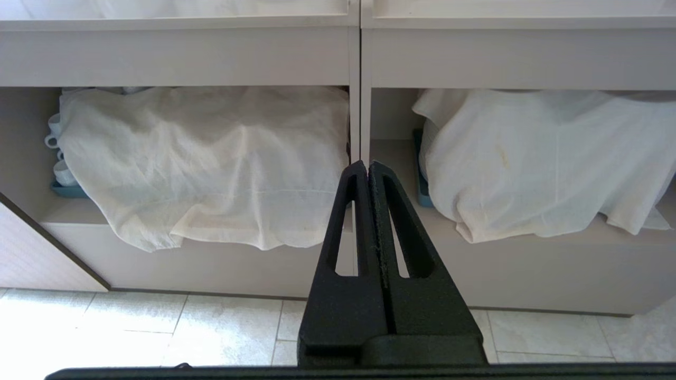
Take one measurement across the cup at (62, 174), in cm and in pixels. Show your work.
Actual size: about 6.5 cm
Edges: (56, 163), (70, 186)
Size in pixels = sqrt((70 - 56)^2 + (186 - 163)^2) = 27 px
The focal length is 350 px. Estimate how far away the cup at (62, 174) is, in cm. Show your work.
Distance = focal length * actual size / size in pixels = 350 * 6.5 / 27 = 84.3 cm
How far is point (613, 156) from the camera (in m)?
0.671
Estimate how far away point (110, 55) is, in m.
0.500
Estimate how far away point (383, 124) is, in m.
0.977
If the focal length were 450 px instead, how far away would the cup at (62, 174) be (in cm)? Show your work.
Distance = focal length * actual size / size in pixels = 450 * 6.5 / 27 = 108.3 cm
